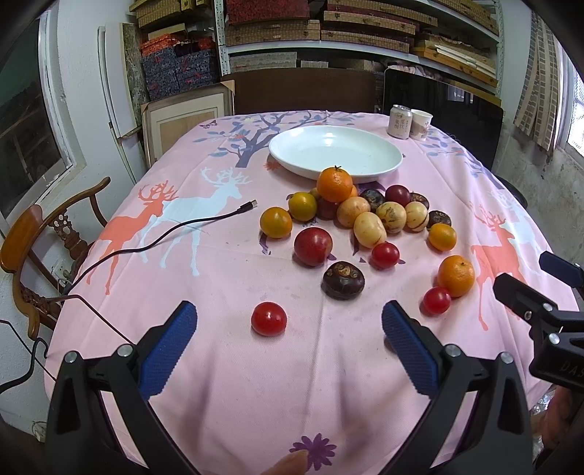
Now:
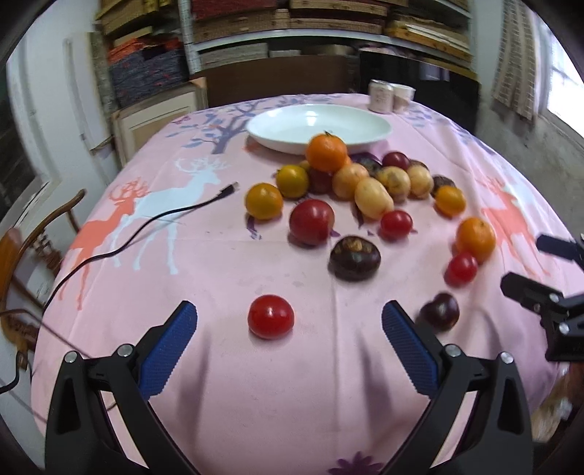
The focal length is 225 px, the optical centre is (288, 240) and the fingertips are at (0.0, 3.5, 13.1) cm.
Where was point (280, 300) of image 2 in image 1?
[277, 307]
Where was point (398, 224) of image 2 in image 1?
[386, 256]
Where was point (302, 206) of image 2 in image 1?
[307, 232]
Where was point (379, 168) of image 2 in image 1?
[381, 200]
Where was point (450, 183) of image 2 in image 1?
[446, 220]
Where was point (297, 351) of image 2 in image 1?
[286, 348]
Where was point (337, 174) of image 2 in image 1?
[341, 205]
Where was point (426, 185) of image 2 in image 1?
[421, 221]
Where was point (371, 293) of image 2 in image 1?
[352, 312]
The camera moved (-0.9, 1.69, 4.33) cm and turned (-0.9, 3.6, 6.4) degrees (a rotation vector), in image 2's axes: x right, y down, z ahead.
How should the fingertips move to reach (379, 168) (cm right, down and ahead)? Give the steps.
Same point in image 1: (381, 200)
Lens distortion: too large to triangulate
Depth ≈ 25.7 cm
Right of the camera ≈ 11.4 cm
Down from the camera ≈ -9.1 cm
From the fingertips = (right, down, depth) - fingertips = (11.4, -9.1, 25.7) - (0.0, 3.5, 13.1) = (11.4, -12.6, 12.6) cm
Between the fingers? no
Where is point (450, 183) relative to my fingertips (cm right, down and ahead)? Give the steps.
Same point in image 1: (446, 220)
Lens distortion: too large to triangulate
Depth ≈ 23.0 cm
Right of the camera ≈ 21.1 cm
Down from the camera ≈ -7.4 cm
From the fingertips = (right, down, depth) - fingertips = (21.1, -7.4, 23.0) - (0.0, 3.5, 13.1) = (21.1, -10.9, 9.9) cm
Between the fingers? no
